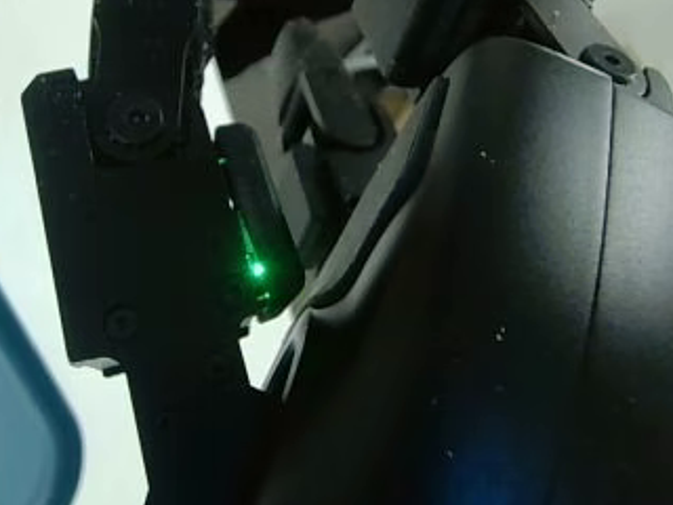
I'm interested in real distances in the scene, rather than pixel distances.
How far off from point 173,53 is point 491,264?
0.047 metres

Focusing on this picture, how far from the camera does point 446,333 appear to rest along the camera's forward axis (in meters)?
0.064

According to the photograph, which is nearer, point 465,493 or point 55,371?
point 465,493

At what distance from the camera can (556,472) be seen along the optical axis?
62 mm

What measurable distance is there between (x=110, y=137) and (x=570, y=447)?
0.200 feet

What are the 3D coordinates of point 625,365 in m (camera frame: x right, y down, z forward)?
(0.029, 0.011, 0.067)

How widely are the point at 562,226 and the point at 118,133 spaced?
53 millimetres

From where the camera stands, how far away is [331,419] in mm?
67

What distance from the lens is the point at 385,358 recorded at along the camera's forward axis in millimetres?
65

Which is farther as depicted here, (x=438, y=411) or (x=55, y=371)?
(x=55, y=371)

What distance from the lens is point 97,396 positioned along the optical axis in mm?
351

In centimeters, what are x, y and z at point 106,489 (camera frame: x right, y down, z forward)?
(-12.6, 12.8, 35.0)

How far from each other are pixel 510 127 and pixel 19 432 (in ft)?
0.974

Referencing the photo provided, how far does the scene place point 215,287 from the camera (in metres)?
0.076

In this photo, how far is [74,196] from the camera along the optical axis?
75mm

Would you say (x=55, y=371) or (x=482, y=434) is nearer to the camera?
(x=482, y=434)

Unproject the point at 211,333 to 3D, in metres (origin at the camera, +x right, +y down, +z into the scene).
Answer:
(-0.015, 0.009, 0.074)

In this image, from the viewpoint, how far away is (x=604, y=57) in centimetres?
8.7

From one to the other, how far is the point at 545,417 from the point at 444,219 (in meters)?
0.021

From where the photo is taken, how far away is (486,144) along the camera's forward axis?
71mm

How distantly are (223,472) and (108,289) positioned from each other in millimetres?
25
